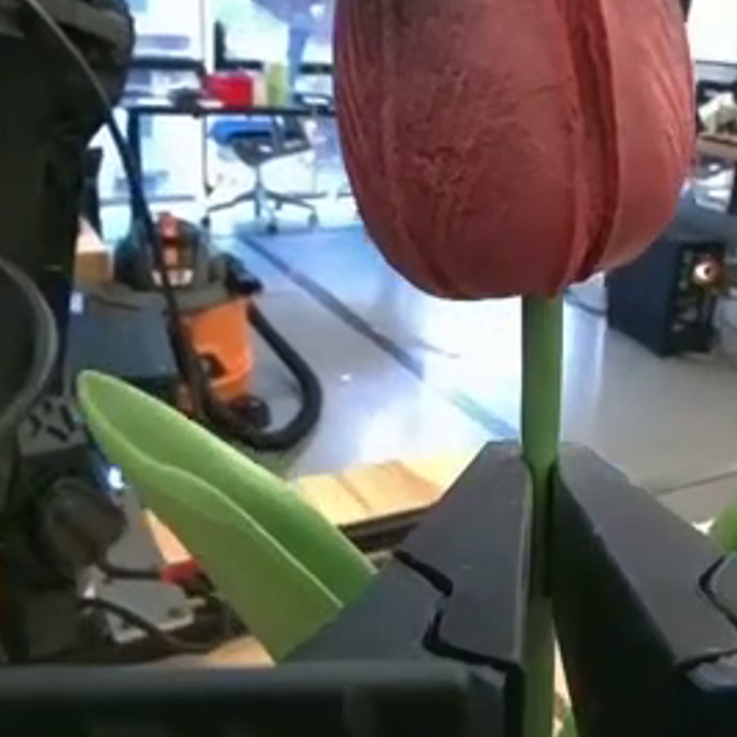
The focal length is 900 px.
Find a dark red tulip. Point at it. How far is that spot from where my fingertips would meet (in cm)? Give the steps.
Where the fingertips would meet: at (558, 489), depth ≈ 10.9 cm
Dark red tulip: at (517, 70), depth ≈ 9.0 cm
Forward = object depth − fingertip depth = 9.0 − 10.9 = -1.9 cm
Right of the fingertips ≈ -0.6 cm
Down from the fingertips ≈ -4.5 cm
Total distance = √(forward² + right² + down²) = √((-1.9)² + (-0.6)² + (-4.5)²) = 4.9 cm
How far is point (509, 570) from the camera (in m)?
0.073
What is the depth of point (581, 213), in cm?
9.3
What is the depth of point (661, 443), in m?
2.791
